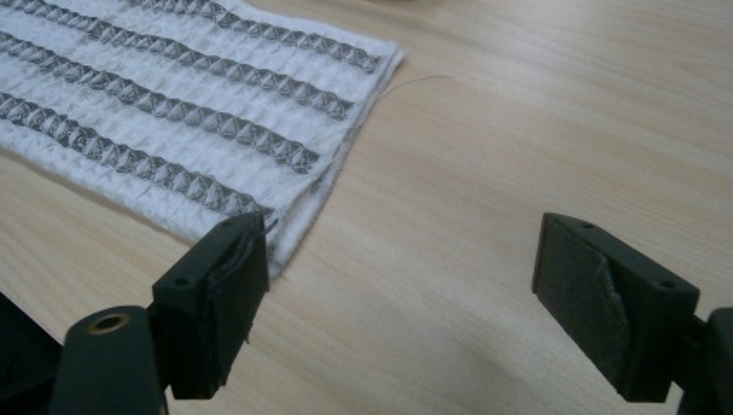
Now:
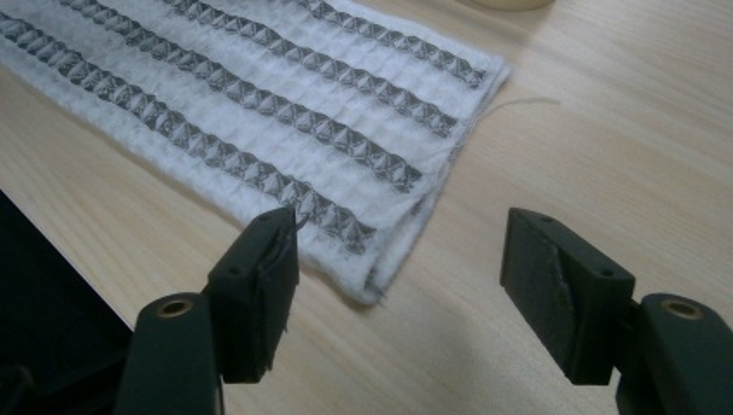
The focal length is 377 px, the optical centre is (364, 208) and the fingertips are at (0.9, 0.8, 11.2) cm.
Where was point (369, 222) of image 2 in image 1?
[267, 204]
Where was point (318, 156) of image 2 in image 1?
[223, 151]
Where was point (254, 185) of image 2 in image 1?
[164, 185]
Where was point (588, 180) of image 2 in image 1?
[479, 143]
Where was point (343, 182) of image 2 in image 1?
[245, 171]
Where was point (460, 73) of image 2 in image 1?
[358, 61]
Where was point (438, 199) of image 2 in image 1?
[337, 176]
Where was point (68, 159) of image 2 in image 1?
out of view
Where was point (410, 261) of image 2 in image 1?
[311, 235]
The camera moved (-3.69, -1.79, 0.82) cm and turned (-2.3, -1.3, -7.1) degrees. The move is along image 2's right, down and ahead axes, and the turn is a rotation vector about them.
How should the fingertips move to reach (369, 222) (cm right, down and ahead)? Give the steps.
In image 1: (267, 204)
Lens distortion: small
Corrected for the turn = (267, 204) rotated by (2.3, 1.3, 7.1) degrees = (278, 178)
Parallax in x = 278 - 369 = -91 px
Pixels from centre = 278 - 364 = -86 px
Depth = (focal length * move right - pixels from centre * move ahead) / parallax = (377 * (-3.69) - (-86) * 0.82) / (-91) = (-1391.13 - (-70.52)) / (-91) = -1320.61 / (-91) = 14.5 cm
Right of the camera = (x - centre x) * depth / focal length = (369 - 364) * 14.5 / 377 = 0.2 cm
Down from the camera = (y - centre y) * depth / focal length = (222 - 208) * 14.5 / 377 = 0.5 cm
From the fingertips = (right, down, depth) - fingertips = (0.2, 0.5, 14.5) - (0.9, 0.8, 11.2) = (-0.7, -0.3, 3.3) cm
Between the fingers? no
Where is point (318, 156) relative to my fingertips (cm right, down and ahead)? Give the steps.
In image 1: (223, 151)
Lens distortion: small
Corrected for the turn = (223, 151) rotated by (2.3, 1.3, 7.1) degrees = (241, 119)
Parallax in x = 241 - 318 = -77 px
Pixels from centre = 241 - 364 = -123 px
Depth = (focal length * move right - pixels from centre * move ahead) / parallax = (377 * (-3.69) - (-123) * 0.82) / (-77) = (-1391.13 - (-100.86)) / (-77) = -1290.27 / (-77) = 16.8 cm
Right of the camera = (x - centre x) * depth / focal length = (318 - 364) * 16.8 / 377 = -2.0 cm
Down from the camera = (y - centre y) * depth / focal length = (156 - 208) * 16.8 / 377 = -2.3 cm
From the fingertips = (right, down, depth) - fingertips = (-2.0, -2.3, 16.8) - (0.9, 0.8, 11.2) = (-2.9, -3.1, 5.6) cm
Between the fingers? no
